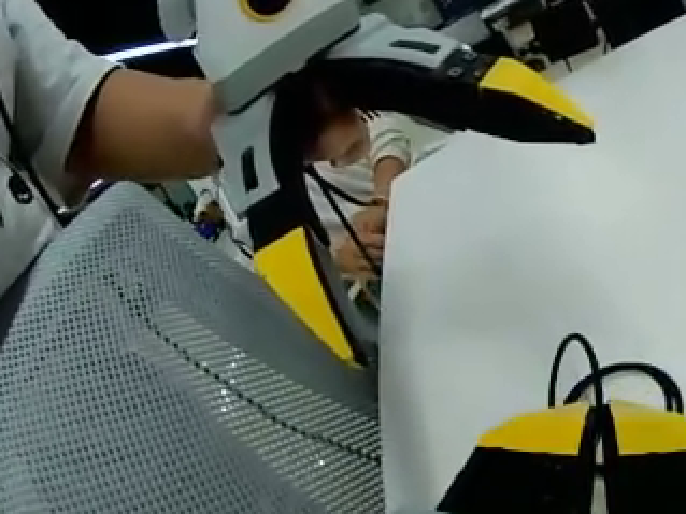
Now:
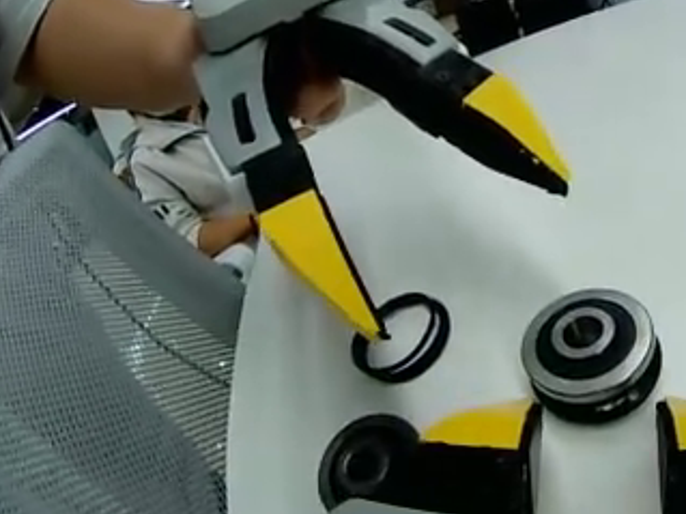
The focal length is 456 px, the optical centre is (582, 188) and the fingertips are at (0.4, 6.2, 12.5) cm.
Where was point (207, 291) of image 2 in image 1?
[307, 350]
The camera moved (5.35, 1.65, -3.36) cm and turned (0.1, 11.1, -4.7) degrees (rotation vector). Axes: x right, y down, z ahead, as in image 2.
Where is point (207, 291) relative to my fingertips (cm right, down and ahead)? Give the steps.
Match in image 1: (307, 350)
Lens distortion: too large to triangulate
Depth by eye: about 21.8 cm
Right of the camera: about -24.7 cm
Down from the camera: about 6.8 cm
Offset = (right, down, depth) - fingertips = (-24.7, 6.8, 21.8) - (0.4, 6.2, 12.5) = (-25.1, 0.6, 9.3) cm
Would closing now pinch that exact spot? no
